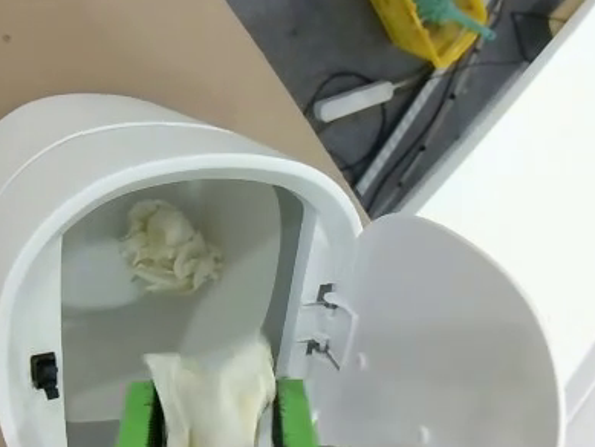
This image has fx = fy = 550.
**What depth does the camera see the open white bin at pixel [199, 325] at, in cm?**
It's about 27.5 cm away.

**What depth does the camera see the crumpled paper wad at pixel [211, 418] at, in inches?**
Somewhere near 5.0 in.

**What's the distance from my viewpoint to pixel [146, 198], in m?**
Somewhere near 0.277 m.

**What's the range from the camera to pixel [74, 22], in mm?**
I'd say 236 mm.

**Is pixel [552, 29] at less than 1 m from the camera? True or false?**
false

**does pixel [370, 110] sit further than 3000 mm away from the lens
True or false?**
false

